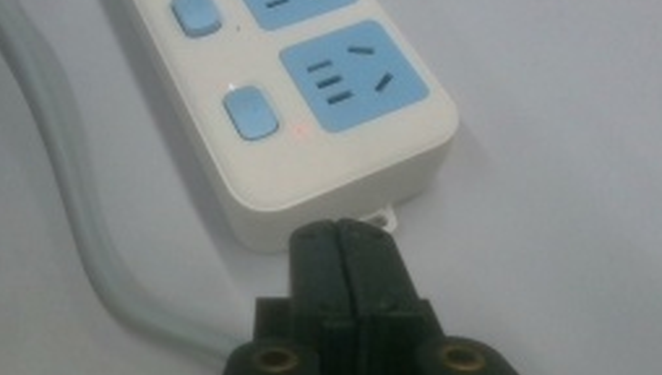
Comparing the spot at (29, 279) with the spot at (486, 123), the object at greater depth is the spot at (486, 123).
Comparing the spot at (499, 6) with the spot at (243, 251), the object at greater depth is the spot at (499, 6).
Comparing the spot at (621, 248) with the spot at (645, 105), the object at greater depth is the spot at (645, 105).
The spot at (366, 165) lies at roughly 15.6 centimeters from the camera.
The real-world distance between the spot at (29, 279) and the spot at (621, 248) is approximately 18.3 centimeters.
The vector from the spot at (645, 105) to the spot at (243, 251) has a length of 15.4 centimeters.
A string stretched from the spot at (366, 165) to the spot at (486, 123) would measure 6.8 centimeters.
